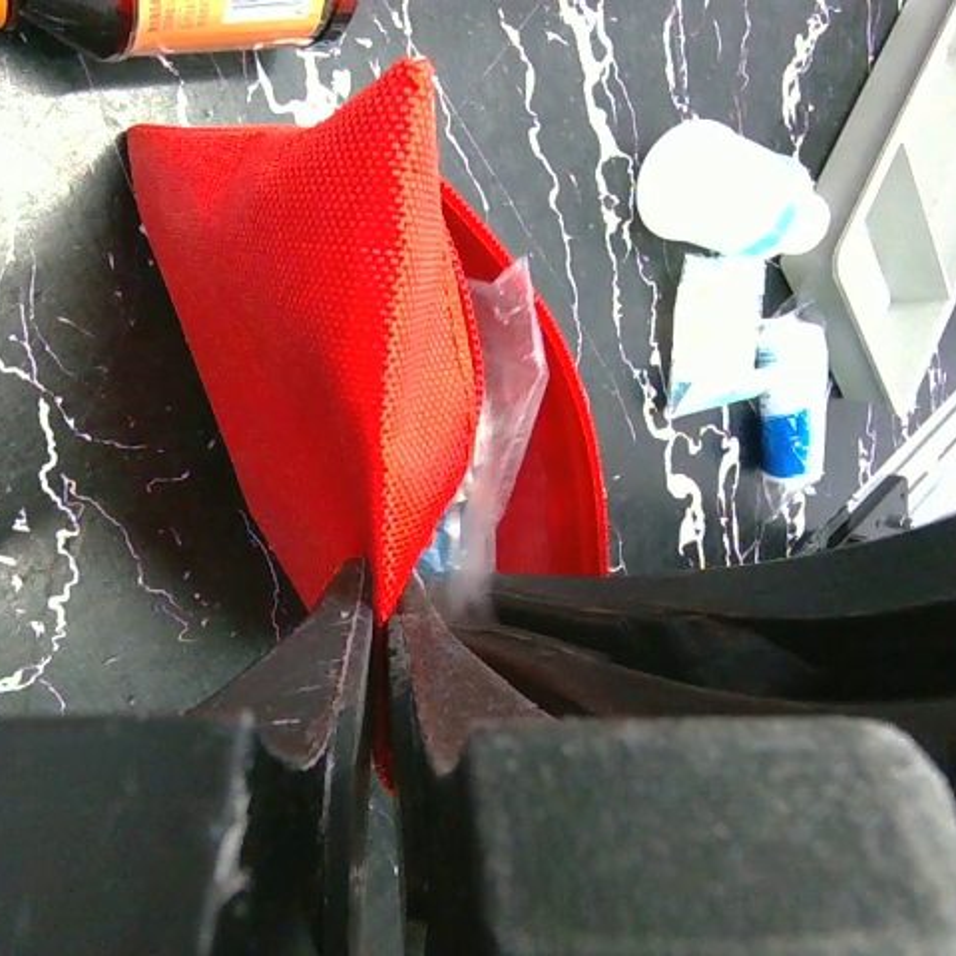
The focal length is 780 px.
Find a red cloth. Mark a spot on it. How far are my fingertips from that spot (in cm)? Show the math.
Where the fingertips would meet: pixel (380, 582), depth: about 14.9 cm
Red cloth: pixel (299, 239), depth: about 10.6 cm
Ahead = object depth - fingertip depth = 10.6 - 14.9 = -4.3 cm
Right of the fingertips: about -1.0 cm
Down from the fingertips: about -5.2 cm
Total distance = sqrt(ahead^2 + right^2 + down^2) = sqrt((-4.3)^2 + (-1.0)^2 + (-5.2)^2) = 6.8 cm
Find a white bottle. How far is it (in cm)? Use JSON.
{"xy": [716, 190], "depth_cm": 31.0}
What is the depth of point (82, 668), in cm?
21.8
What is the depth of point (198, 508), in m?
0.231
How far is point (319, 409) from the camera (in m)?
0.117
